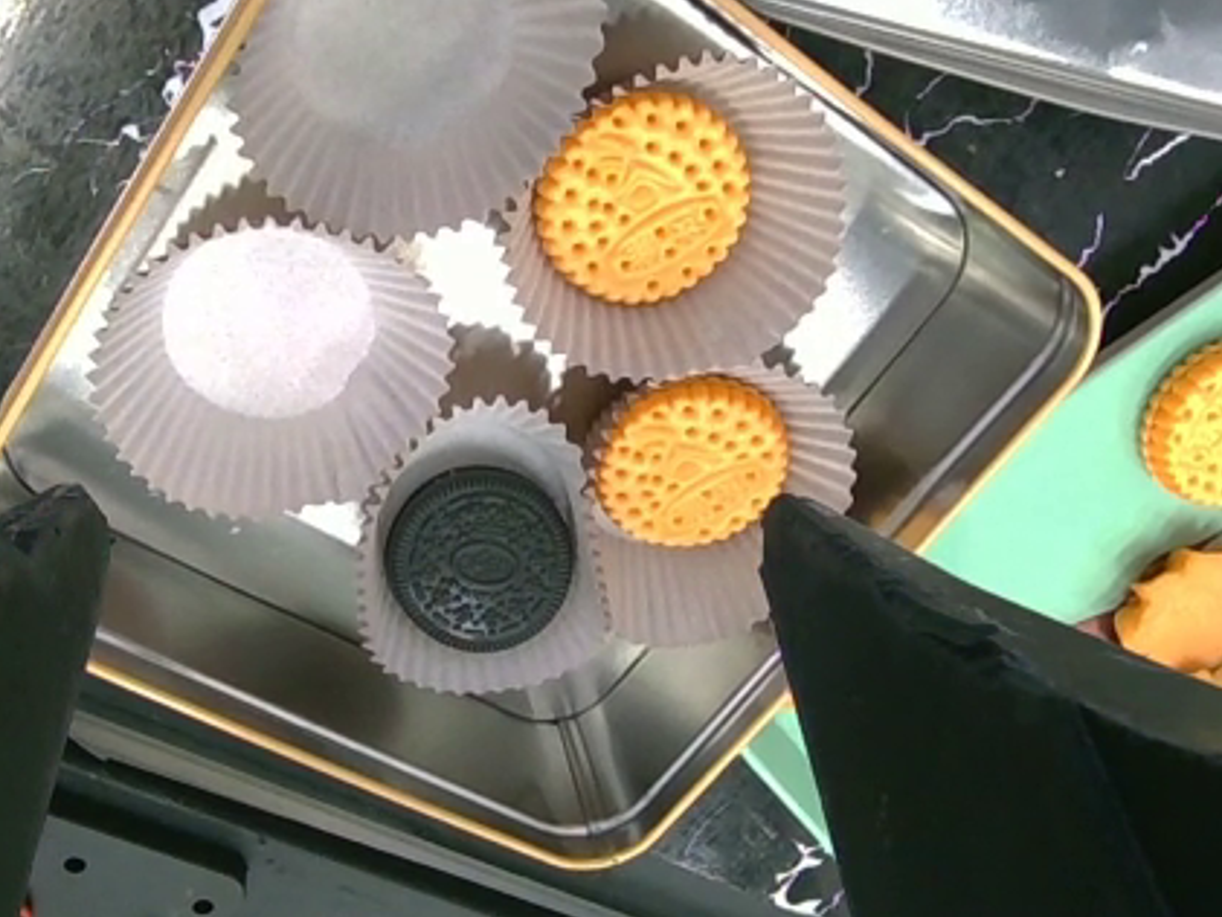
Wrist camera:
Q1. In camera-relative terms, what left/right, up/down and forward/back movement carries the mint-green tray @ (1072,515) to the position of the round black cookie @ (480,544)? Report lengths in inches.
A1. left by 6.6in / down by 0.1in / back by 1.5in

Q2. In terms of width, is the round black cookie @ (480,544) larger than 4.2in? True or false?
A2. false

